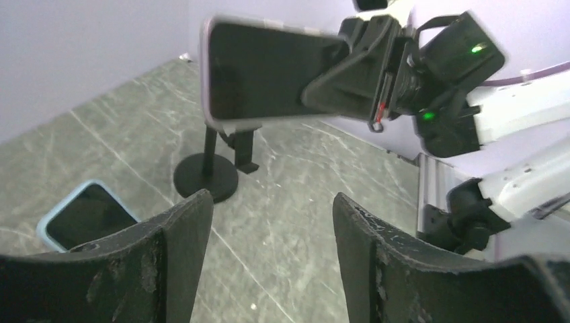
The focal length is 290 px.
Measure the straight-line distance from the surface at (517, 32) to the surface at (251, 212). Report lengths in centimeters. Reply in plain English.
It comes to 59.7 cm.
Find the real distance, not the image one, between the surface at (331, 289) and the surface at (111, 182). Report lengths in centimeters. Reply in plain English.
Best guess: 38.7 cm.
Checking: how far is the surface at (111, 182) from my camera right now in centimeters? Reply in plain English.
The camera is 46.9 cm from the surface at (111, 182).
